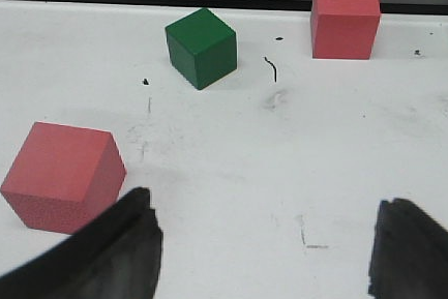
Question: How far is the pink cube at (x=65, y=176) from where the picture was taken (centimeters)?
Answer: 35.5

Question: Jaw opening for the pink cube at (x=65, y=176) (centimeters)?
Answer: 7.9

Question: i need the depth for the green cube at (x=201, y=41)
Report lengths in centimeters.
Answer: 45.7

